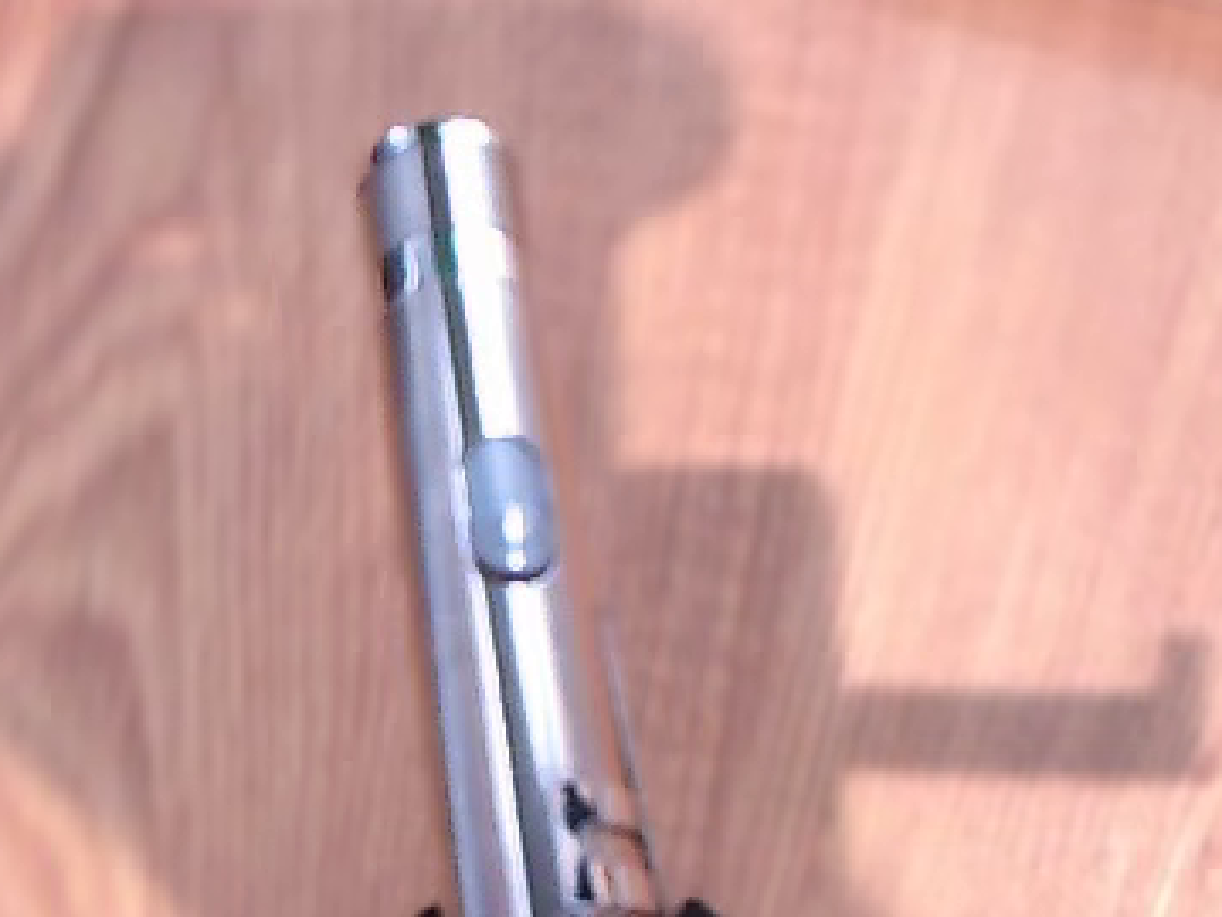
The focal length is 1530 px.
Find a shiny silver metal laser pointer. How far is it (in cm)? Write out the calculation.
Location: (541, 786)
Edge pixels: (443, 732), (615, 710)
Size in the image = √((615 - 443)² + (732 - 710)²) = 173 px
Actual size ≈ 1.4 cm
Distance from the camera = focal length · actual size / size in the image = 1530 · 1.4 / 173 = 12.4 cm
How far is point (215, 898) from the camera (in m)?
0.232
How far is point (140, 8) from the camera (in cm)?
22.6
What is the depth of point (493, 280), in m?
0.140
